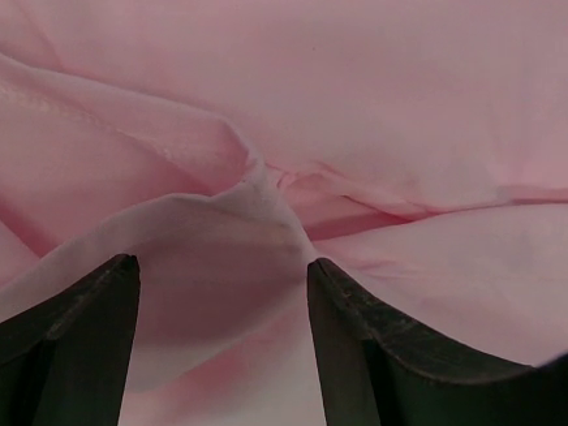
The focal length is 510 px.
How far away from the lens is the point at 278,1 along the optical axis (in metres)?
0.167

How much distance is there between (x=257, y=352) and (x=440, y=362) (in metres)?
0.120

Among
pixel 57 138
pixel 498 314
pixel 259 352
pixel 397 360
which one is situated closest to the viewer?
pixel 397 360

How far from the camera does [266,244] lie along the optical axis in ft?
0.517

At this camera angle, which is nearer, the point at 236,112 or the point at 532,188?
the point at 236,112

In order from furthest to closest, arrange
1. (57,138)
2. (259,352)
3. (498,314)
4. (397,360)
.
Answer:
(498,314)
(259,352)
(57,138)
(397,360)

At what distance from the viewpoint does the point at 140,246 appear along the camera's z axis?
147mm

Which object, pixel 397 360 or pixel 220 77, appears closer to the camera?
pixel 397 360

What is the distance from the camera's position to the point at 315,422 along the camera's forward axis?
208 mm

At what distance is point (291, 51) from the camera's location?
17.0cm

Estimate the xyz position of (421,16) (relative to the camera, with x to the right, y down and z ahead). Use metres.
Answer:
(0.046, -0.067, 0.176)

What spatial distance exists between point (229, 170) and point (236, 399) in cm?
8.8

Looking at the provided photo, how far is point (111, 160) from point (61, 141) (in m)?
0.017

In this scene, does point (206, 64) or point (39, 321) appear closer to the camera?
point (39, 321)

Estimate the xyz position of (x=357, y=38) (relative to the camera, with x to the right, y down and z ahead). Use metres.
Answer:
(0.024, -0.059, 0.173)

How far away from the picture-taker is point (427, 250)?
0.197m

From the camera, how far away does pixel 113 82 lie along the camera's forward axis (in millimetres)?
165

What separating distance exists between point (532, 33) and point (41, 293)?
0.187 metres

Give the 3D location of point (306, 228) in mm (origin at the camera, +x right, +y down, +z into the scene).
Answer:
(8, 6, 184)

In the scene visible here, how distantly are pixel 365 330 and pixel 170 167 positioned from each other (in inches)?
4.13

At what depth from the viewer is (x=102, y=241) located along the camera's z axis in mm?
143

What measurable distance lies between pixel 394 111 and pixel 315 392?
0.110m

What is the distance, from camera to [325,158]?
17.9 cm
